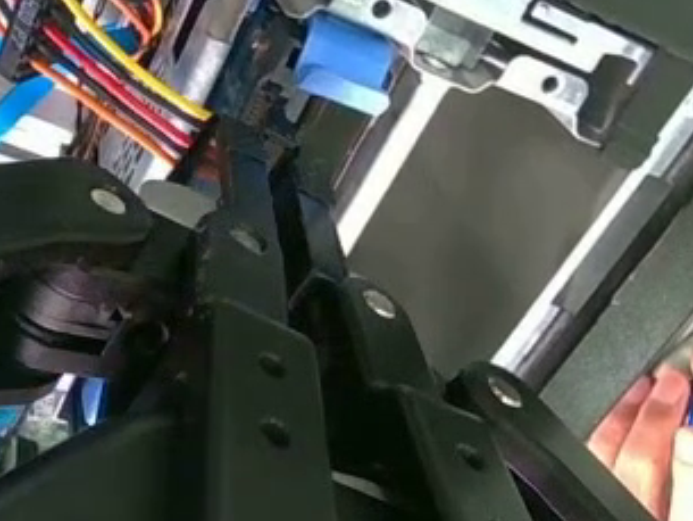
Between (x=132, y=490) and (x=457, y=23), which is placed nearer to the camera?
(x=132, y=490)

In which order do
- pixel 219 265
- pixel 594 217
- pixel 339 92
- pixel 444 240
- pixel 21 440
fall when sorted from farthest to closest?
pixel 21 440 → pixel 444 240 → pixel 594 217 → pixel 339 92 → pixel 219 265

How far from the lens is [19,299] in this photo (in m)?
0.103

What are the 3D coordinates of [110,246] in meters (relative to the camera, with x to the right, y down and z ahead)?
(-0.028, -0.002, 0.106)

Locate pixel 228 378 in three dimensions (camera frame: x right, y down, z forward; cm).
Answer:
(-1.1, 1.1, 8.5)

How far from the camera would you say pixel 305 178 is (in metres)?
0.155

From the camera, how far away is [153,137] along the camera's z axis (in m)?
0.155

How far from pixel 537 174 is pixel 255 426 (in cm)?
15.7

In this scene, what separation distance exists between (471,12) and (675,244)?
0.200ft

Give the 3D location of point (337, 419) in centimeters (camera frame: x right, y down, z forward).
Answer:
(-0.1, 1.9, 11.2)

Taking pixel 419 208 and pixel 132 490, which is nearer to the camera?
pixel 132 490

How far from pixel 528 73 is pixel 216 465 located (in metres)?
0.115

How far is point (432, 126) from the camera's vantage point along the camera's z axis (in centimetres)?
29.0

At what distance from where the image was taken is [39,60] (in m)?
0.151

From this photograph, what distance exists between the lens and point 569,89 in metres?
0.172

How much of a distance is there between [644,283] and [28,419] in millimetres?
252

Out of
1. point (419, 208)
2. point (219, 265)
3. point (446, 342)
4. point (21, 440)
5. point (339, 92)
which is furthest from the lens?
point (21, 440)

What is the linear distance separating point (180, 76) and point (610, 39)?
0.254 feet

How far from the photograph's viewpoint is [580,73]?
169mm

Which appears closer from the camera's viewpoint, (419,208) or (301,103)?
(301,103)

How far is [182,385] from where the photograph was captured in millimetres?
89

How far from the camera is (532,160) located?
229 millimetres
